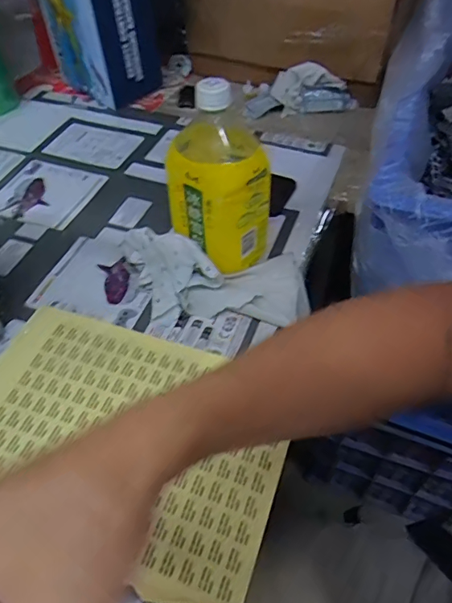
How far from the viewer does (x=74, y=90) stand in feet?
2.737

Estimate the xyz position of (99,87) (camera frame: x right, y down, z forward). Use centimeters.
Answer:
(-21.0, -35.6, 78.3)

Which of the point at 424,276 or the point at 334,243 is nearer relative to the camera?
the point at 424,276

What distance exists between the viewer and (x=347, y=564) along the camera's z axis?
0.510m

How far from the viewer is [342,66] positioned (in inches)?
30.12

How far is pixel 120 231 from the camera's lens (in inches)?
23.50

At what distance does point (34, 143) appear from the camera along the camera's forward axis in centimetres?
73.1

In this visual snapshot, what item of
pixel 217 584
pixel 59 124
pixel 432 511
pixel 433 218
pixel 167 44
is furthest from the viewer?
pixel 432 511

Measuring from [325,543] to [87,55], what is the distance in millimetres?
775

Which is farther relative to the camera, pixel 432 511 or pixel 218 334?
pixel 432 511

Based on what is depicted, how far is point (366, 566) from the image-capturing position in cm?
50.0

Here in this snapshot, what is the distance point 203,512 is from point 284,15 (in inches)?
28.42

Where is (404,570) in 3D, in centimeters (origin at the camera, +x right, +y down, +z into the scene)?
(17.9, 26.9, 48.1)

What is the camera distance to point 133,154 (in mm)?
710

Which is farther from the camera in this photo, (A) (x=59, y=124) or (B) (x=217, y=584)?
(A) (x=59, y=124)

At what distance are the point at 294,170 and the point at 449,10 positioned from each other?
14.35 inches

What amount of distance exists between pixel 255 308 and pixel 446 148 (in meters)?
0.696

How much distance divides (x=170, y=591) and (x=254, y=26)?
0.794 metres

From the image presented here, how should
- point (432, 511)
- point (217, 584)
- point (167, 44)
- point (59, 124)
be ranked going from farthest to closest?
point (432, 511), point (167, 44), point (59, 124), point (217, 584)

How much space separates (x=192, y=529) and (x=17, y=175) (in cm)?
54.7

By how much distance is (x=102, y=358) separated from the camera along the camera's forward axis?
0.469m

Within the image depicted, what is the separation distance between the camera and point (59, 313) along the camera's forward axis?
51.7 centimetres

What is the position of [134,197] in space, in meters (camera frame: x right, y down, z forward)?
(-0.124, -0.142, 0.645)
